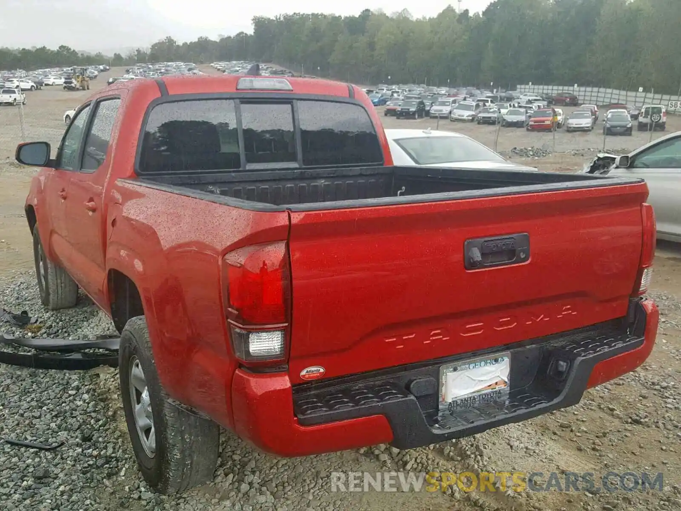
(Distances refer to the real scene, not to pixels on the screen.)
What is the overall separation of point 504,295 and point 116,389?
286 cm

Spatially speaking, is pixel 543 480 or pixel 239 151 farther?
pixel 239 151

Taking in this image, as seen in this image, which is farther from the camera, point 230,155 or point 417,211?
point 230,155

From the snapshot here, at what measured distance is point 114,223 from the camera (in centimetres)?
347

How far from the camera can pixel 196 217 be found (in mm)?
2619

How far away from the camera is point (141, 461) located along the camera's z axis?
10.6ft

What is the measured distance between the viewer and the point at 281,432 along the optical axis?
238cm

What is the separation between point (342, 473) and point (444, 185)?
205 centimetres

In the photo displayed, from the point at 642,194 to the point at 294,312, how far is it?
6.00 feet

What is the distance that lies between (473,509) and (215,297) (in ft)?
5.50

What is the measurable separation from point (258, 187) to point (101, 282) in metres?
1.15

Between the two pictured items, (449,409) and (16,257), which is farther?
(16,257)

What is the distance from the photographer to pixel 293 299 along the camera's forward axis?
90.3 inches

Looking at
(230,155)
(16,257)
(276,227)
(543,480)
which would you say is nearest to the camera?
(276,227)

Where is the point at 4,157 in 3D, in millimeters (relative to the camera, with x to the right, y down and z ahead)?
(-11201, -3266, 21312)

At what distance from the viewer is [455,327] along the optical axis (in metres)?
2.69

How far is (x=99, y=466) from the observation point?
343 centimetres

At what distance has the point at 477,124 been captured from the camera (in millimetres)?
41969

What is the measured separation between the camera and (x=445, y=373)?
9.01 ft

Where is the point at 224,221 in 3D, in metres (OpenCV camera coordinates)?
(-0.44, -0.13, 2.41)

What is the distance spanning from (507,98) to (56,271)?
66.0m

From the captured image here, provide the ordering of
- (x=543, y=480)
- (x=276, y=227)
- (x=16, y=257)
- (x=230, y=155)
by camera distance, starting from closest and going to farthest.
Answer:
(x=276, y=227)
(x=543, y=480)
(x=230, y=155)
(x=16, y=257)

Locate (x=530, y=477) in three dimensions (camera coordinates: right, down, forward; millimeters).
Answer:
(990, 1154, 3334)
